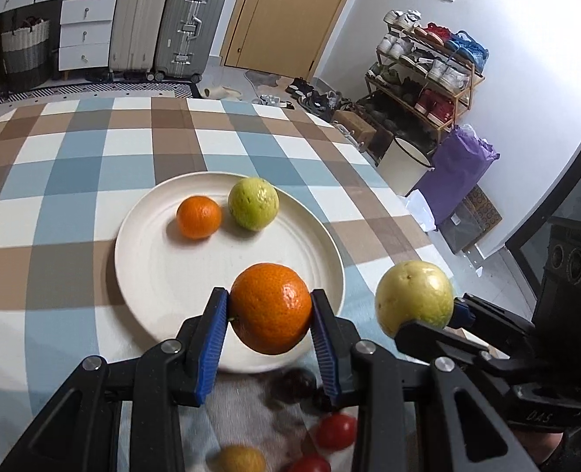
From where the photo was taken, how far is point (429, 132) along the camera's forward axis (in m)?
1.583

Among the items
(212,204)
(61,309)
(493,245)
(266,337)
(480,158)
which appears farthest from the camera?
(493,245)

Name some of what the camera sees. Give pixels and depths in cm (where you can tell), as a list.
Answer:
- checked tablecloth [34,178]
- big orange [269,307]: 11.3 cm
- cream plate [153,275]: 22.3 cm

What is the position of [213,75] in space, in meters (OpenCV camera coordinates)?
(-0.670, -1.444, 2.043)

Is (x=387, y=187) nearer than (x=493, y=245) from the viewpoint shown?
Yes

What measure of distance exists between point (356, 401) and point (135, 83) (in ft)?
7.257

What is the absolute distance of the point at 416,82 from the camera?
1521mm

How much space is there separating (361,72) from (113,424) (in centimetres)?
289.0

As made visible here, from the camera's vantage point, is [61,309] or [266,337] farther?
[61,309]

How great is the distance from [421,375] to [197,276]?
218 mm

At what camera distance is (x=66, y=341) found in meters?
0.152

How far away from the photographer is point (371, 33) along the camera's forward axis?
2.070 metres

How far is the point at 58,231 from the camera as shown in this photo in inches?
8.03

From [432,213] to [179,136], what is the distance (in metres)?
1.571

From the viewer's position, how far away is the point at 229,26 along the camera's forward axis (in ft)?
6.600

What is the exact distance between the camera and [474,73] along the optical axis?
1.165 m

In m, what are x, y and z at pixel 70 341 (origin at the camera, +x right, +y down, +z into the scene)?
(-0.178, 0.090, 0.154)

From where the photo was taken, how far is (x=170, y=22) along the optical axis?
52.02 inches
